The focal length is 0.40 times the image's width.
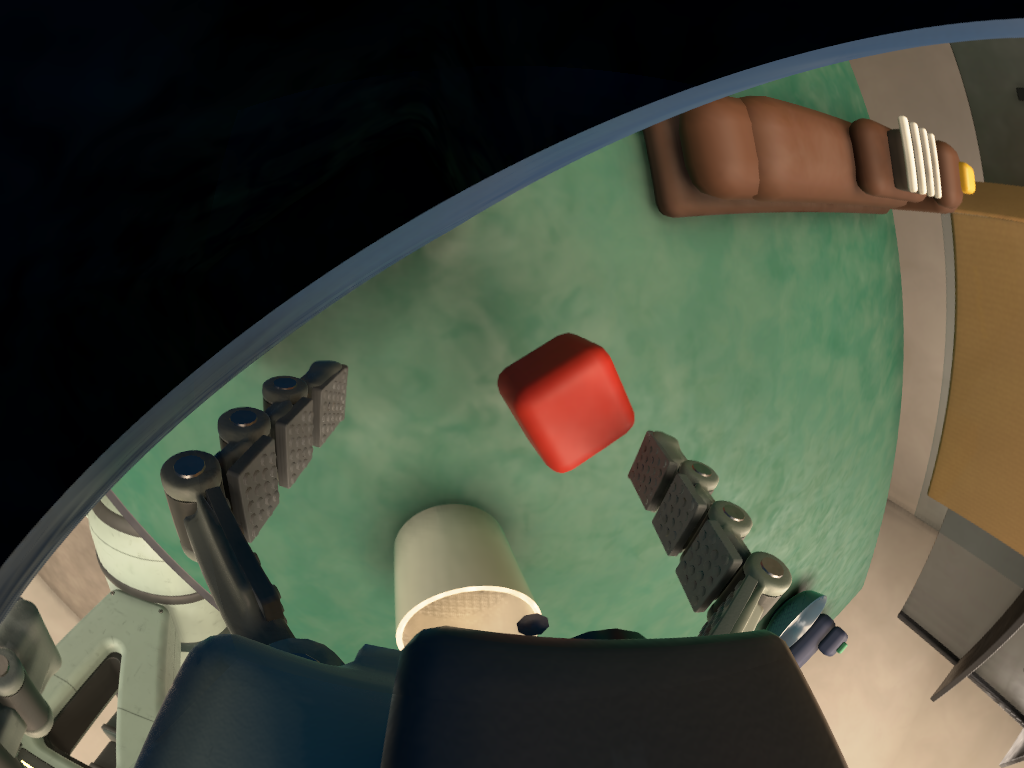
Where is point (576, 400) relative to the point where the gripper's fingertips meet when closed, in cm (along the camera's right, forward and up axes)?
(3.0, 0.3, 0.9)

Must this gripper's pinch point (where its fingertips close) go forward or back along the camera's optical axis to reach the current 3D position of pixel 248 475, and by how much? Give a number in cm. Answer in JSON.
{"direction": "back", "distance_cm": 7.3}

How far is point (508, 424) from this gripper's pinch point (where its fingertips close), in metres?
0.145

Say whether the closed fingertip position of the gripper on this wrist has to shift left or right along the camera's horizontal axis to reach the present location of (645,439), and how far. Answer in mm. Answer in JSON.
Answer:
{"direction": "right", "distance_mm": 58}

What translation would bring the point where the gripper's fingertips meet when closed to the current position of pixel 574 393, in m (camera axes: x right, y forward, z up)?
(0.029, 0.001, 0.012)

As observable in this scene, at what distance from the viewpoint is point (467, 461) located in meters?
0.293

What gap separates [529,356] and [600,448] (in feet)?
0.162

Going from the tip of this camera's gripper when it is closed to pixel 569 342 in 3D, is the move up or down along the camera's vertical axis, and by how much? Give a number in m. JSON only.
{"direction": "up", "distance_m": 0.033}

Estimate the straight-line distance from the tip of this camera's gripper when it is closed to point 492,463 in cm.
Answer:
15.7

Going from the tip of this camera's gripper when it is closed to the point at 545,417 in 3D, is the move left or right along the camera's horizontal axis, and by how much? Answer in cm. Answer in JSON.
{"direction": "right", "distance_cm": 1.8}

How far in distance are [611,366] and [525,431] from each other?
0.140ft

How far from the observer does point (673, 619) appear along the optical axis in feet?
1.459

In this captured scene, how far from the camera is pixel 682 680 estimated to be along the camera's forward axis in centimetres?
2.0

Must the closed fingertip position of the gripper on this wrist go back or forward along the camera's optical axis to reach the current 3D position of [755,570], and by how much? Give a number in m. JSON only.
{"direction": "back", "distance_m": 0.067}

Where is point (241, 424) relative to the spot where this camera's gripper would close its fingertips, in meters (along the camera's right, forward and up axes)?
(-0.062, -0.063, 0.005)

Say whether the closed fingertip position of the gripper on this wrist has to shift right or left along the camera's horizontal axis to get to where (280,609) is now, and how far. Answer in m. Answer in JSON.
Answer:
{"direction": "left", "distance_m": 0.033}

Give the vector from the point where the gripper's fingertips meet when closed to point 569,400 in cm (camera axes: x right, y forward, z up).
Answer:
(2.7, 0.2, 0.9)

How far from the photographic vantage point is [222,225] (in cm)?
15.9

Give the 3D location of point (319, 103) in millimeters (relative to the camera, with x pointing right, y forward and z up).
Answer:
(-71, 112, 103)

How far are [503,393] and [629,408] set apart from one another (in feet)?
0.172
